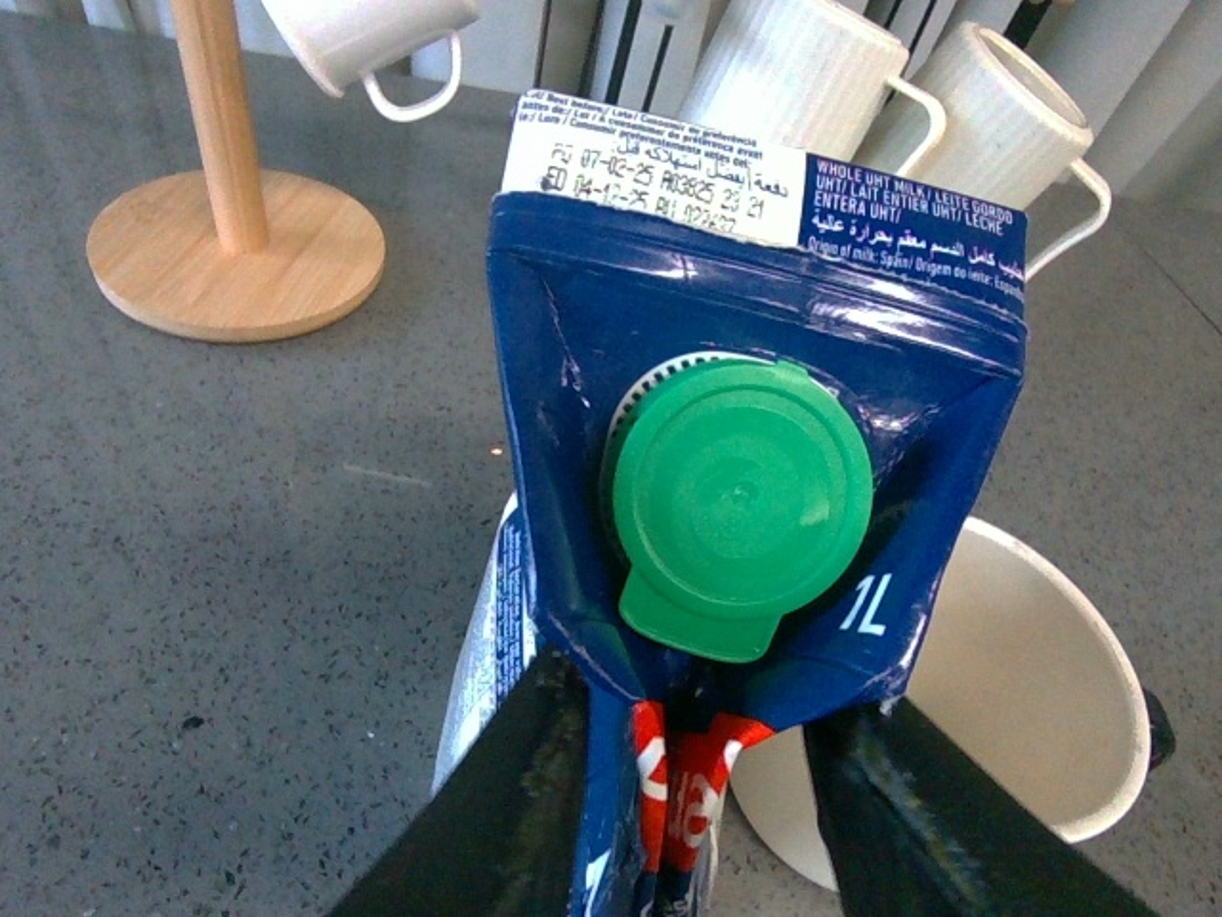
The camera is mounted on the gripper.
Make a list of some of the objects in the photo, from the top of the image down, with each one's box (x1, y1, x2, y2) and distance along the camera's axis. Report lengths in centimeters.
white mug: [678, 0, 945, 176]; 29.2 cm
wooden mug holder: [86, 0, 386, 342]; 34.7 cm
white mug: [855, 23, 1111, 277]; 30.1 cm
white mug: [731, 518, 1151, 890]; 23.2 cm

